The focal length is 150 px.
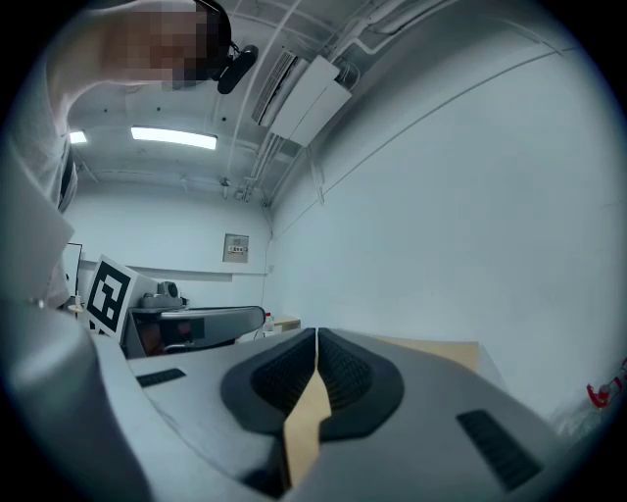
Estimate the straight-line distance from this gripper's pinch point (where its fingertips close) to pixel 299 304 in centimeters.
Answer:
189.0

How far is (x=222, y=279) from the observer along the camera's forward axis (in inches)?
99.24

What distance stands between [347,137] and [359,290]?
63.10 inches

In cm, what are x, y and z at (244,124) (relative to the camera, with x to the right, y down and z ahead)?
(-102.8, -184.5, 161.5)

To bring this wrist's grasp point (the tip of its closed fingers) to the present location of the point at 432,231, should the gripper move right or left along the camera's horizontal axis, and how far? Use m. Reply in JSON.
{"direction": "right", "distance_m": 0.670}

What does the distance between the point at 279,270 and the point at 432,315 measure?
2.262 m

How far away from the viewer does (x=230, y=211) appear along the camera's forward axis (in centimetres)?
279.0

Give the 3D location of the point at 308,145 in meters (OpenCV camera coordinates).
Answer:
(-0.108, -1.480, 1.799)

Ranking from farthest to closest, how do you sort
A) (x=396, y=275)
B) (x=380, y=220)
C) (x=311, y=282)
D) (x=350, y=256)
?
(x=311, y=282)
(x=350, y=256)
(x=380, y=220)
(x=396, y=275)

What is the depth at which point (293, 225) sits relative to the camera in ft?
7.384

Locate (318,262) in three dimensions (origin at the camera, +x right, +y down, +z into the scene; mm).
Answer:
(33, 110, 1609)

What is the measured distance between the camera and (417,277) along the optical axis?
763mm

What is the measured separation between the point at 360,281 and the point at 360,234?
0.378 m

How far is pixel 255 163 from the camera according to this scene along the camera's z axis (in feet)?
7.047

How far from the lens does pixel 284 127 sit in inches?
56.14

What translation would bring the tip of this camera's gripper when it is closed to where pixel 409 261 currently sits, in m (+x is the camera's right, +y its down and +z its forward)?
(0.576, 0.003, 0.714)

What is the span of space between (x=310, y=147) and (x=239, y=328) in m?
2.364

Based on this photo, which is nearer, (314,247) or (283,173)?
(314,247)

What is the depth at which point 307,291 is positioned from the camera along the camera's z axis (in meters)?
1.748

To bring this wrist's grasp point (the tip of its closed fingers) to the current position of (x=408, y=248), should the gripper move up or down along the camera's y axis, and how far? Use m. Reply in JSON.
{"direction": "up", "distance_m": 0.076}

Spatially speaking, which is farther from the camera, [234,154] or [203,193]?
[203,193]

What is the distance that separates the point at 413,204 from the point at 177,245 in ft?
11.176

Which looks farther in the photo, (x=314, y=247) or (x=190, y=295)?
(x=190, y=295)

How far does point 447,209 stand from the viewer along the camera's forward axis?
643 mm

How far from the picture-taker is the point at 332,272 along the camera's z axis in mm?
1409

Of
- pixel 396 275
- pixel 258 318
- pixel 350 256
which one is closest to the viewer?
pixel 258 318

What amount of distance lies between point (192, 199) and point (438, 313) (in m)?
3.828
